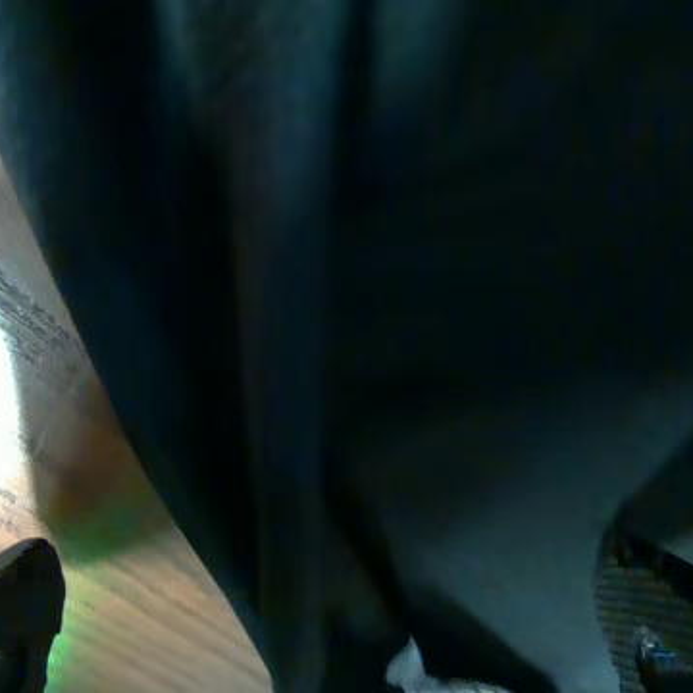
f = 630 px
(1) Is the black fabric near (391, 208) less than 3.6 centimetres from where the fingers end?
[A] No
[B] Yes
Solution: [A]
